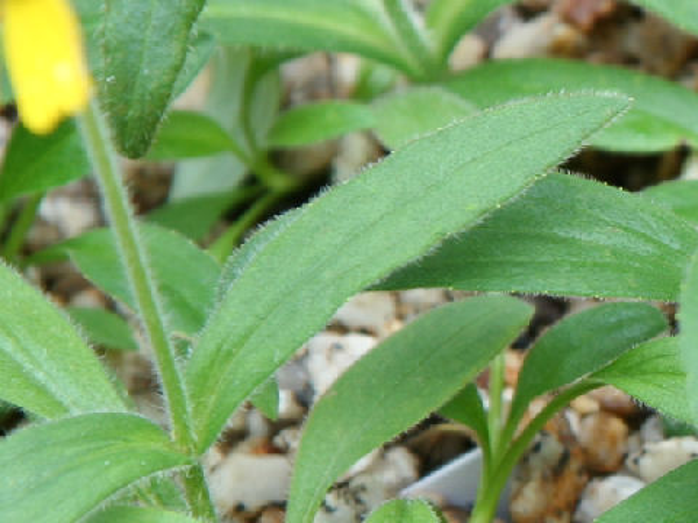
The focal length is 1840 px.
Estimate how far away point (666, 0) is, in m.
0.244
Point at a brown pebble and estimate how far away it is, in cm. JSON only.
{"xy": [604, 440], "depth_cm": 24.2}
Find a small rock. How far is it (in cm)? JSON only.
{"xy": [249, 481], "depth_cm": 24.0}
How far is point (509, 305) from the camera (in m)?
0.220
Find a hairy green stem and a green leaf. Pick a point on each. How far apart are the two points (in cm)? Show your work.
Hairy green stem: pixel (243, 225), depth ≈ 27.7 cm
Green leaf: pixel (374, 238), depth ≈ 19.8 cm
Gap across the image ≈ 1.9 cm
Depth gap = 27.7 - 19.8 = 7.9 cm
Total distance = √(gap across the image² + depth gap²) = √(1.9² + 7.9²) = 8.1 cm
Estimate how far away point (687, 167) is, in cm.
26.7
